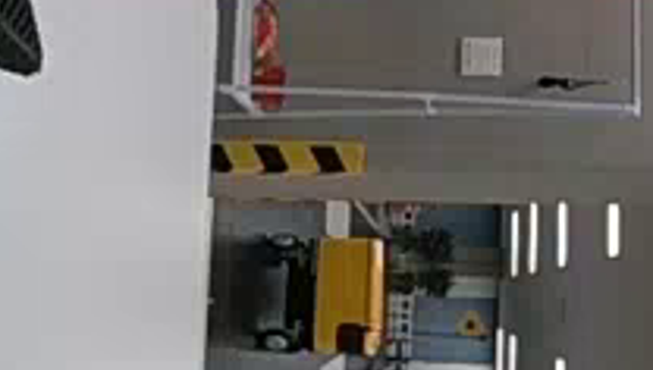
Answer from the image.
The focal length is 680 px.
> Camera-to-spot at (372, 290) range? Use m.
~4.16 m.
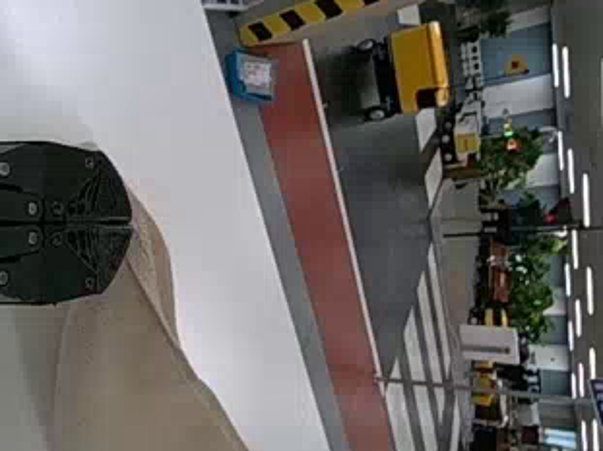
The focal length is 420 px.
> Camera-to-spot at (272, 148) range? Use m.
~2.42 m.
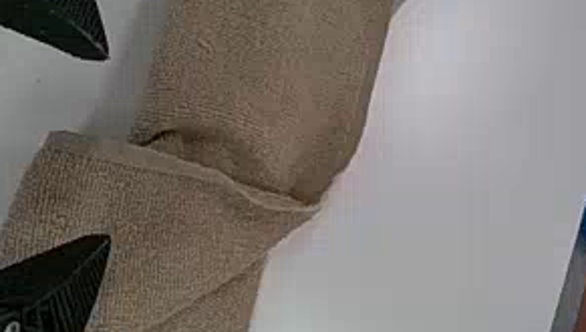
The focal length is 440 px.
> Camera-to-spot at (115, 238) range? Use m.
~0.21 m.
